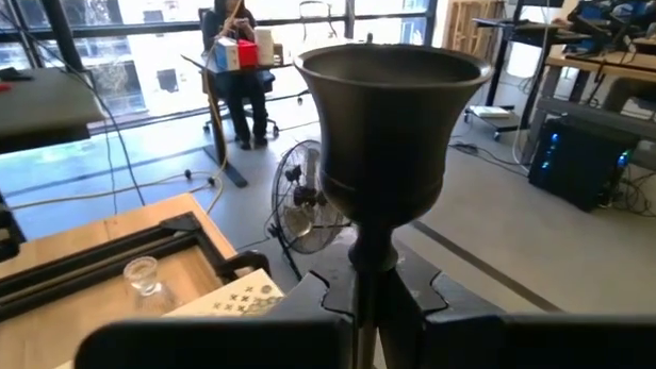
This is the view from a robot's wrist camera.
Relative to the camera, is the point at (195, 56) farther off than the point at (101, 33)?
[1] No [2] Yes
1
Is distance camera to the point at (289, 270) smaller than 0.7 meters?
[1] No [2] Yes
1
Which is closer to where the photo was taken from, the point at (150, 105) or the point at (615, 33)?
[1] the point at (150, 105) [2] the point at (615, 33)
2
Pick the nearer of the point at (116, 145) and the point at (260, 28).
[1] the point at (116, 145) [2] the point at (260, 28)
2
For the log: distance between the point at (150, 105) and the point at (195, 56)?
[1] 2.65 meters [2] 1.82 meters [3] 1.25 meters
3
